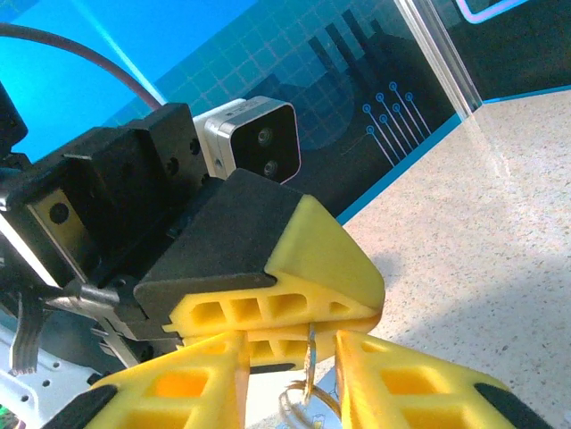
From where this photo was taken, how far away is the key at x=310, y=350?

0.105 metres

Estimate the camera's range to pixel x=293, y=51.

0.655 metres

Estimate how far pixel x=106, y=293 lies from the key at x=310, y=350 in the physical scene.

0.061 metres

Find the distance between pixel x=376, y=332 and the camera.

0.385 metres

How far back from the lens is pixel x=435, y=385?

0.066 metres

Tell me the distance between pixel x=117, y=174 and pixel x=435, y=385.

0.101 metres

